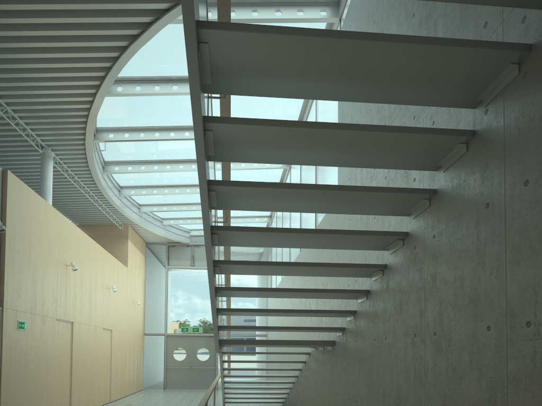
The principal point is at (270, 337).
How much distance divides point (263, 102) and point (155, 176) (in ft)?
14.5

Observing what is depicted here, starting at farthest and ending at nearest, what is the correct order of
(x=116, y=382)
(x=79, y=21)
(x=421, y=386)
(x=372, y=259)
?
1. (x=116, y=382)
2. (x=79, y=21)
3. (x=372, y=259)
4. (x=421, y=386)

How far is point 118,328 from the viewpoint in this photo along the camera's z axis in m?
13.3

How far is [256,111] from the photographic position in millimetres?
8660

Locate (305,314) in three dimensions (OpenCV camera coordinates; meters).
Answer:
(0.39, -0.26, 5.07)

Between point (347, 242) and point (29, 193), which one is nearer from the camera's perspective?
point (347, 242)

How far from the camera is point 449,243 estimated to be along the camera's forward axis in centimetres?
282

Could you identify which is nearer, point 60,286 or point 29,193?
point 29,193

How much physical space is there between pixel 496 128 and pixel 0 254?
673 centimetres

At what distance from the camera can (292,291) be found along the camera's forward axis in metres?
4.37

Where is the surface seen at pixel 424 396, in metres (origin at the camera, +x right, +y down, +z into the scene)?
(1.08, 0.42, 3.15)

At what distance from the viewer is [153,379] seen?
56.6 ft

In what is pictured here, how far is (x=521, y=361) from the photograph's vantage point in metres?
2.10

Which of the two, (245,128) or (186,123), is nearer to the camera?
(245,128)

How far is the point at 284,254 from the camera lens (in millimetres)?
12126

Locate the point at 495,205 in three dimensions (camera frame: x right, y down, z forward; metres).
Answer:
(1.16, -0.68, 2.33)

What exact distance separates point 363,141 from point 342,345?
3.16 meters

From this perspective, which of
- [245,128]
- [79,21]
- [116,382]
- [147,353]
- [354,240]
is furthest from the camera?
[147,353]

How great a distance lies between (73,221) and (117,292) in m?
2.83

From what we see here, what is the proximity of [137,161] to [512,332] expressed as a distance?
10381 millimetres

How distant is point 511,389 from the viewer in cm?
217

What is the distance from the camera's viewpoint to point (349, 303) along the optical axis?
519cm

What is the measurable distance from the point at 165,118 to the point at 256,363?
34.4 feet
